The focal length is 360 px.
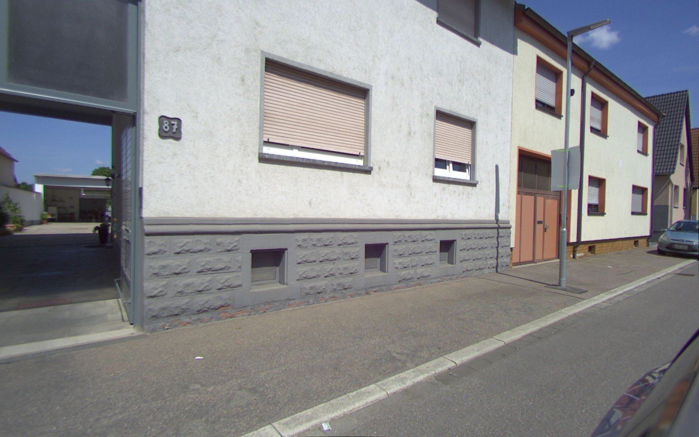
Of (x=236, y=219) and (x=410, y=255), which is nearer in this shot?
(x=236, y=219)

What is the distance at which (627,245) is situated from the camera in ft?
51.3

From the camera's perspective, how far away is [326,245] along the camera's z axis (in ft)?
18.5

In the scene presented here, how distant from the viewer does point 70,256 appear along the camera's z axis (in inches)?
359

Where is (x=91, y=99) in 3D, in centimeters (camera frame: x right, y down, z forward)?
(-279, -122, 399)

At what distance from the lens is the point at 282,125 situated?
5.35 meters

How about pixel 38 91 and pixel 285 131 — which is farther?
pixel 285 131

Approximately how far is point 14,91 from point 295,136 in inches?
125

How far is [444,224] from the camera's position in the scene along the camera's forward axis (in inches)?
294

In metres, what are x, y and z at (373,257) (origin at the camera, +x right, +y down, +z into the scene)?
(0.52, 0.74, 6.52)

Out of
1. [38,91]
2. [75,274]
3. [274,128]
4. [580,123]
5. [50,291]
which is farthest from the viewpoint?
[580,123]

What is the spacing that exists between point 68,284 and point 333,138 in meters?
5.17

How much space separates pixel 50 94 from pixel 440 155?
251 inches

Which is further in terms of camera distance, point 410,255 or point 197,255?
point 410,255

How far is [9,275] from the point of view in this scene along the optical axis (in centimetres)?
681

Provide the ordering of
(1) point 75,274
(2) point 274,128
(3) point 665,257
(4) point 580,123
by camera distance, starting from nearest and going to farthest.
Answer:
(2) point 274,128, (1) point 75,274, (4) point 580,123, (3) point 665,257

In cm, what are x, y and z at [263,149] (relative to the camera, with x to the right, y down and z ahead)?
(-114, -87, 505)

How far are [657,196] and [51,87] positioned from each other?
28.5 meters

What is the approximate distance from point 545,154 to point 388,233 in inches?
276

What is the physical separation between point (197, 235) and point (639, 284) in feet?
30.2

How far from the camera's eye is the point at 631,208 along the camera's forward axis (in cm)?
1559

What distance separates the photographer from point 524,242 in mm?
10452

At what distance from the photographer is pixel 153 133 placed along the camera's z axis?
421 cm
